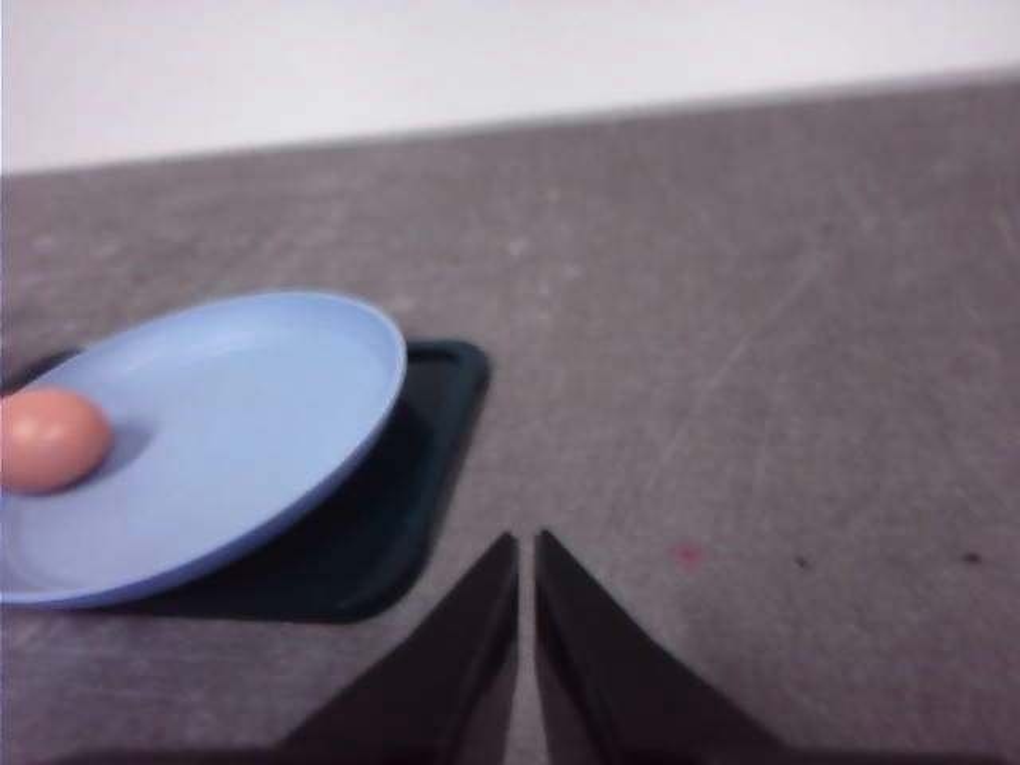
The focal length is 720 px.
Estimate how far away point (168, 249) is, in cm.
53.9
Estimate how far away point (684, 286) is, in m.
0.393
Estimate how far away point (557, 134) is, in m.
0.632
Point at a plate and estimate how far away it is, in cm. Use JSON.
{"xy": [243, 405], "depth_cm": 34.6}
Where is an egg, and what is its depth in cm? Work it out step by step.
Location: (58, 437)
Opposite edges: (55, 388), (55, 488)
Span in pixels = 488 - 388 = 100 px
Real span: about 4.3 cm
Depth = focal length * real span / span in pixels = 720 * 4.3 / 100 = 31.0 cm
